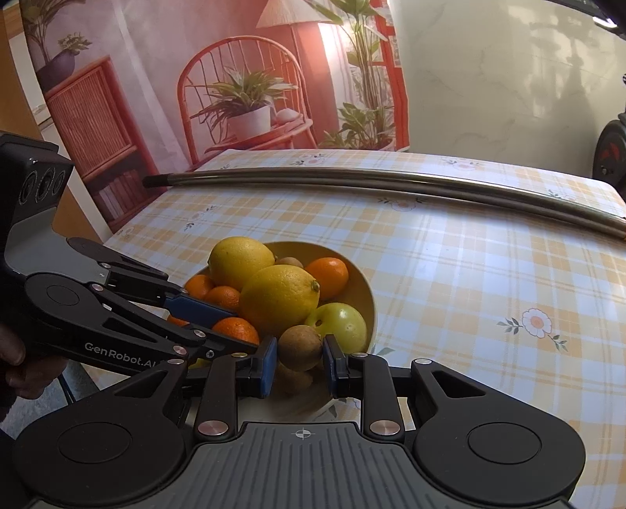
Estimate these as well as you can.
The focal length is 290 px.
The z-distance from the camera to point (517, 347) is 6.9 in.
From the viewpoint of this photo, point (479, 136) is 42.1 in away.
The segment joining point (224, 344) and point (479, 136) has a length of 56.1 in.
